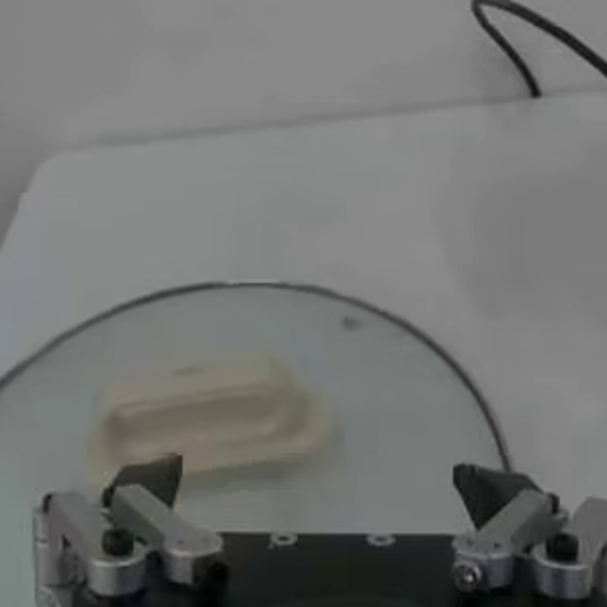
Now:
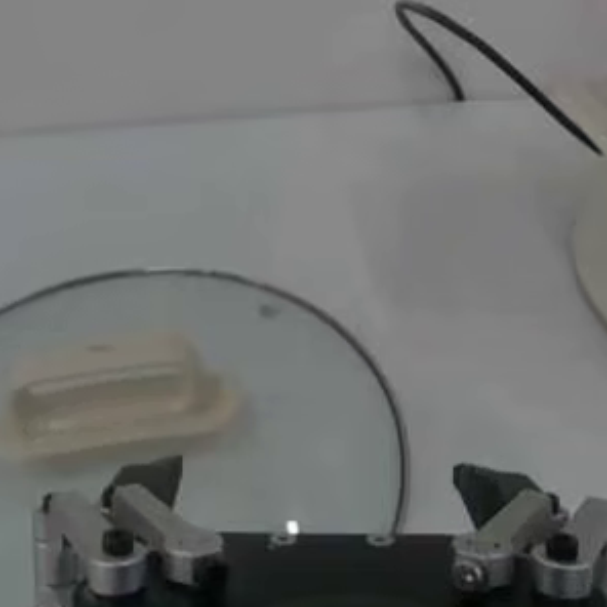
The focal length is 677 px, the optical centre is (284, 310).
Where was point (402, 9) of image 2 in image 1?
[479, 4]
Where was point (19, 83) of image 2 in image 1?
[91, 96]
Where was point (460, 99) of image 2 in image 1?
[537, 95]
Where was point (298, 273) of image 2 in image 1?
[381, 283]
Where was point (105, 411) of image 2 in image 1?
[196, 432]
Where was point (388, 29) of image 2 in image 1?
[464, 26]
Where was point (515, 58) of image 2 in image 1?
[599, 50]
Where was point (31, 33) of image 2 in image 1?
[103, 47]
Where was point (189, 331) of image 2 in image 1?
[273, 345]
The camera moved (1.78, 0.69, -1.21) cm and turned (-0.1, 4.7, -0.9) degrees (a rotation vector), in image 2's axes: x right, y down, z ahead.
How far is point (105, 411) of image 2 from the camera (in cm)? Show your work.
Same point in image 1: (196, 432)
Lens distortion: small
With the camera's turn undone = (196, 432) rotated by (0.1, -4.7, 0.9) degrees = (137, 431)
Shift in x = 137 − 105 = 32 px
Pixels from centre = 137 − 284 = -147 px
Depth = (focal length × move right − pixels from centre × move ahead) / shift = (677 × 1.78 − (-147) × (-1.21)) / 32 = (1205.06 − 177.87) / 32 = 1027.19 / 32 = 32.1 cm
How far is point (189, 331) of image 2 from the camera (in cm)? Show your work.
Same point in image 1: (273, 345)
Lens distortion: small
With the camera's turn undone = (273, 345) rotated by (0.1, -4.7, 0.9) degrees = (217, 343)
Shift in x = 217 − 189 = 28 px
Pixels from centre = 217 − 284 = -67 px
Depth = (focal length × move right − pixels from centre × move ahead) / shift = (677 × 1.78 − (-67) × (-1.21)) / 28 = (1205.06 − 81.07) / 28 = 1123.99 / 28 = 40.1 cm
